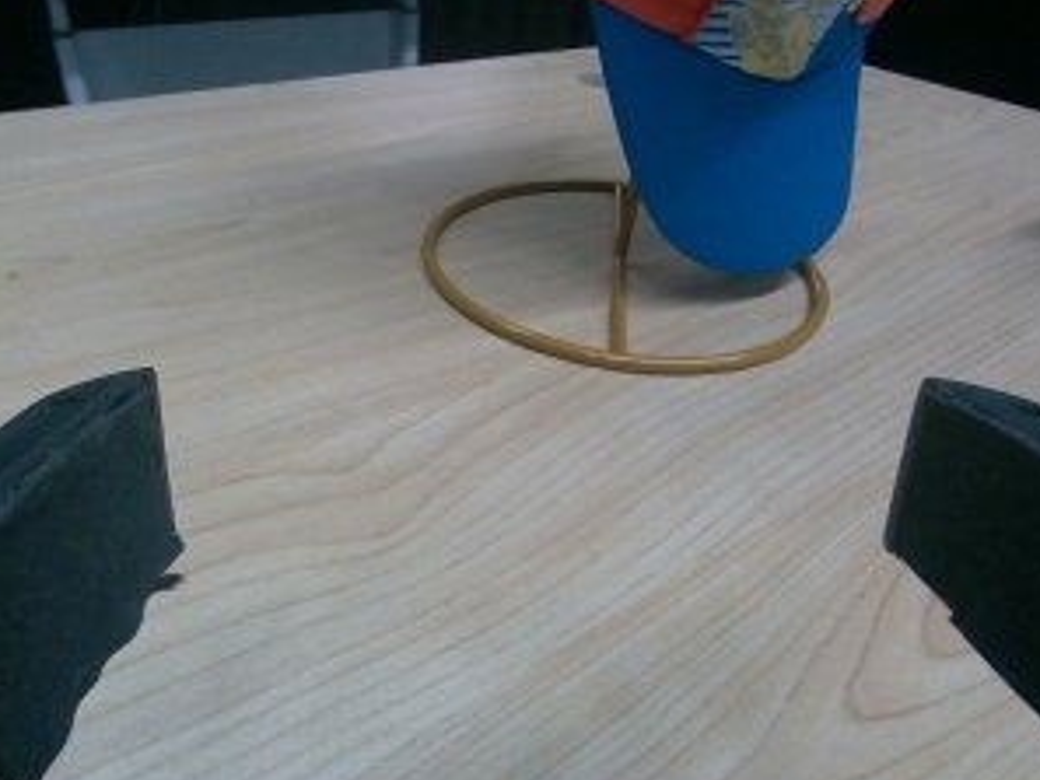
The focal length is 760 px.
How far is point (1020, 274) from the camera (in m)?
0.324
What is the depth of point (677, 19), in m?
0.225
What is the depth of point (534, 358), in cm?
25.2
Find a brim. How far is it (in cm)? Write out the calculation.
Location: (740, 141)
Opposite edges: (691, 258), (727, 69)
Size in the image = √((727 - 691)² + (258 - 69)²) = 192 px
Real size ≈ 6.3 cm
Depth = focal length × real size / size in the image = 760 × 6.3 / 192 = 24.9 cm
